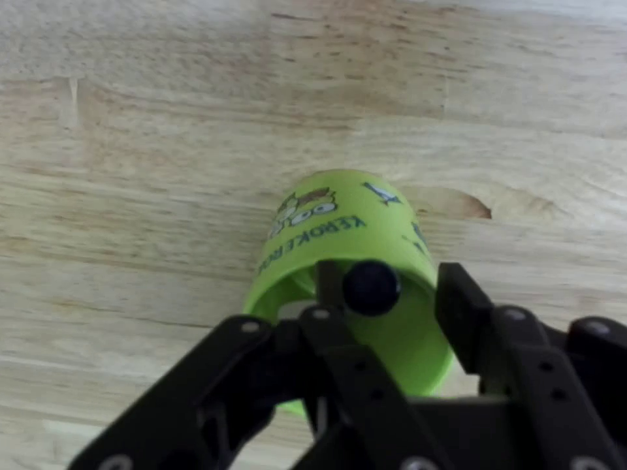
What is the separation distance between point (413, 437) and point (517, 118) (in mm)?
203

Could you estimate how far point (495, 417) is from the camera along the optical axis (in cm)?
9.2

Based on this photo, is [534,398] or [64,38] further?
[64,38]

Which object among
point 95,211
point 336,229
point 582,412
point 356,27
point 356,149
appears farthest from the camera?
point 95,211

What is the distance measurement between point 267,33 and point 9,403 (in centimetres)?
32.2

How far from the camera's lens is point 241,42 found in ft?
0.744

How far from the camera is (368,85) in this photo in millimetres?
233

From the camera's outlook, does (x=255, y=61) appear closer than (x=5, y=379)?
Yes

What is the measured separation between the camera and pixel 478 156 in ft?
0.812

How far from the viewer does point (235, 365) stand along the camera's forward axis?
0.342 feet

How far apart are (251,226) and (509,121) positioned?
0.475ft

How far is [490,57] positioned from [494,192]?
69 mm

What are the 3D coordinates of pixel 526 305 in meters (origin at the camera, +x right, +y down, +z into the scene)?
(0.127, 0.042, 0.288)

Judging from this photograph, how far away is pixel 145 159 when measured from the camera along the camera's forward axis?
25.6 centimetres

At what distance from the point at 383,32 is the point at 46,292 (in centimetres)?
25.1

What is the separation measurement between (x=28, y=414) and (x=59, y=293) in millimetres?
123

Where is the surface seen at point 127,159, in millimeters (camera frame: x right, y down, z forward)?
(-100, -41, 256)

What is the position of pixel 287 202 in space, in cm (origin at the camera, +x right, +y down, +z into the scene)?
(-1.3, -1.7, 24.1)

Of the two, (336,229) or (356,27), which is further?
(356,27)

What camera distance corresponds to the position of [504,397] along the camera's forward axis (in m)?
0.099

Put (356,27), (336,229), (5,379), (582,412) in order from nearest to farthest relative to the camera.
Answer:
1. (582,412)
2. (336,229)
3. (356,27)
4. (5,379)

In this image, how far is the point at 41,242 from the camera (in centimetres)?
28.2

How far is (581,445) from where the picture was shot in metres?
0.074
